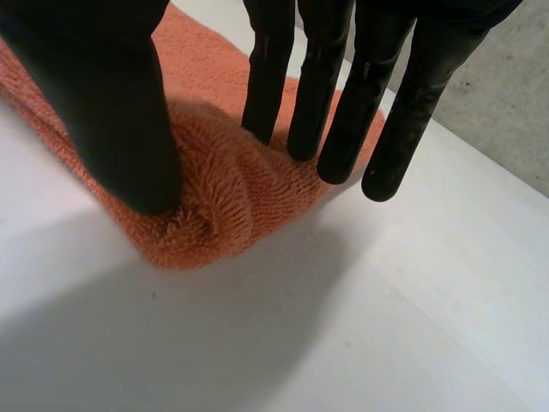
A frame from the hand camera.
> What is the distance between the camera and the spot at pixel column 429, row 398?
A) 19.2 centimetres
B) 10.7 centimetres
A
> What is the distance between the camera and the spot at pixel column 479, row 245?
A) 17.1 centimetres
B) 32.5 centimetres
B
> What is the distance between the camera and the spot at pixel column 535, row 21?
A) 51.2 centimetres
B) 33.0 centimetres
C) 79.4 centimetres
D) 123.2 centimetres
A
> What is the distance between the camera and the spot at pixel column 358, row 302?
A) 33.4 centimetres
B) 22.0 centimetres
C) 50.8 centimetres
B
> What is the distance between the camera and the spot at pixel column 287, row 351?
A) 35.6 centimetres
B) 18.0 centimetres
B
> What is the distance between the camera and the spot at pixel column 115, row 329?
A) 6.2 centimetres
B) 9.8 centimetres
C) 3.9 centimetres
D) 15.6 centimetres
D
